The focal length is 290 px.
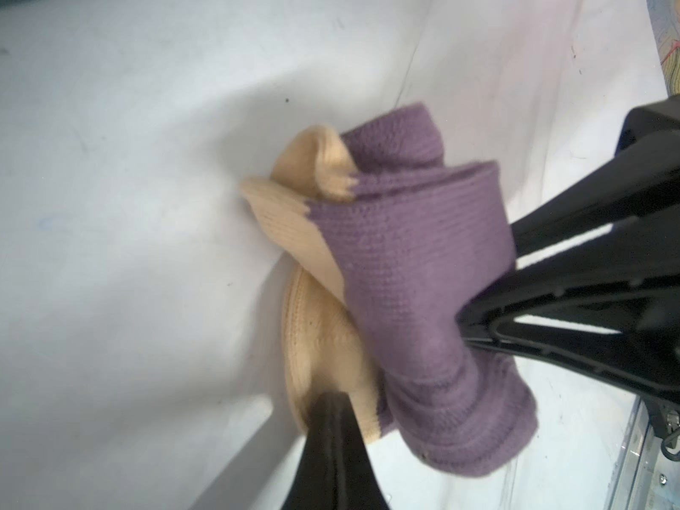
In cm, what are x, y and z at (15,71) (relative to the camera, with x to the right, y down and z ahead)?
(-7.5, -4.0, 6.4)

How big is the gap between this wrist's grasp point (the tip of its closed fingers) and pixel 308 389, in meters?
0.011

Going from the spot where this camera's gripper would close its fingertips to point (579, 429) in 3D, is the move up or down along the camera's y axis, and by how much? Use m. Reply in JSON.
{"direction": "down", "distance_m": 0.066}

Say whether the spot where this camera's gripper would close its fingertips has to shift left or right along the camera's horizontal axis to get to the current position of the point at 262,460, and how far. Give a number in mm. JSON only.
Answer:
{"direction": "left", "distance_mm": 22}

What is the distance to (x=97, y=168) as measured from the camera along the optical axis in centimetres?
7.1

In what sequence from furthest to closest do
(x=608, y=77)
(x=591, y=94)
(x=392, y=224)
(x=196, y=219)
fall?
(x=608, y=77) → (x=591, y=94) → (x=196, y=219) → (x=392, y=224)

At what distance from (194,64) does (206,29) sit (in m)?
0.012

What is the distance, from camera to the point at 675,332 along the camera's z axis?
0.085 meters

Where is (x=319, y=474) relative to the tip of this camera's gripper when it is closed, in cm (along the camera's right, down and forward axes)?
(-0.2, -0.3, -3.1)

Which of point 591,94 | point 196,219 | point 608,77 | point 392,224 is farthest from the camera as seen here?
point 608,77

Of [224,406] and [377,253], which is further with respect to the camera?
[224,406]

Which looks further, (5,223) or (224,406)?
(224,406)

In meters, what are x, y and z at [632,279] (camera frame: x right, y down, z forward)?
(0.069, 0.005, 0.069)

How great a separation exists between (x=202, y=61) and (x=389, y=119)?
6.1cm

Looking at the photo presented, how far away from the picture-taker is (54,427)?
0.218 feet

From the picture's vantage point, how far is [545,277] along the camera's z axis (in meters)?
0.078

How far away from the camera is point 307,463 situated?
0.220 feet

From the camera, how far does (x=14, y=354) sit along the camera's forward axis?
63 millimetres

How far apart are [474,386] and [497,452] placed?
2.1 cm

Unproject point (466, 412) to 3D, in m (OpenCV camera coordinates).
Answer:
(0.034, 0.039, 0.078)

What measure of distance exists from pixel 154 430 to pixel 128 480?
1.2 cm

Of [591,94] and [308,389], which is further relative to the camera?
[591,94]

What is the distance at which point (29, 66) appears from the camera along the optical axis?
2.56 inches

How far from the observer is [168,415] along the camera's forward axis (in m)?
0.079

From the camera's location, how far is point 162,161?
7.7cm

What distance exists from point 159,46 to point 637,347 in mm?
168

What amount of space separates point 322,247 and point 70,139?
0.067 m
